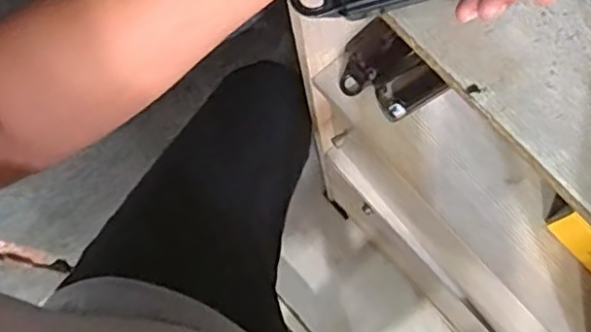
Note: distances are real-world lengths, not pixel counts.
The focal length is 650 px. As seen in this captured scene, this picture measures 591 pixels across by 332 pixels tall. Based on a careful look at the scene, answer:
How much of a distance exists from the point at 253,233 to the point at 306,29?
0.782ft

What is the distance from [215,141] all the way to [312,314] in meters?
0.591

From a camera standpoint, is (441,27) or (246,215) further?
(246,215)

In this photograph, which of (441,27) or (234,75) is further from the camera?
(234,75)

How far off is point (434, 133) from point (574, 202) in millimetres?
297

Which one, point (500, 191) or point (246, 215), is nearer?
point (500, 191)

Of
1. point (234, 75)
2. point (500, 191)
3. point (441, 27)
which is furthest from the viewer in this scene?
point (234, 75)

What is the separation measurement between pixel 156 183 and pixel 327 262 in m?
0.559

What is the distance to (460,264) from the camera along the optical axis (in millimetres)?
788

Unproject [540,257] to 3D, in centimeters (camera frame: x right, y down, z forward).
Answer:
(22.3, 8.3, 57.2)

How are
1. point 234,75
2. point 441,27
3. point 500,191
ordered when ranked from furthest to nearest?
point 234,75 > point 500,191 > point 441,27

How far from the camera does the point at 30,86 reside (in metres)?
0.374

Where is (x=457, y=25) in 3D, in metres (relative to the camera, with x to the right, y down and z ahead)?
(0.090, -0.078, 0.346)

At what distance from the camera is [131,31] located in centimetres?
36.2

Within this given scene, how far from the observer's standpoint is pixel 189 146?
0.737 meters

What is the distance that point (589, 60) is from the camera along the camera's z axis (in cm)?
33.5

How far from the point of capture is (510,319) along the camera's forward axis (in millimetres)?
729

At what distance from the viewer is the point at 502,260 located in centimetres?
58.1

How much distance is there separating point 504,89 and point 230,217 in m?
0.424

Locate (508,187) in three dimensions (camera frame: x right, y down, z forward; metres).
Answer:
(0.202, 0.021, 0.594)

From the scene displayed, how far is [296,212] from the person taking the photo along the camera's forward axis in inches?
48.37

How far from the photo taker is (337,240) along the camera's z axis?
1.205 metres

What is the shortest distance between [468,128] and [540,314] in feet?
0.600
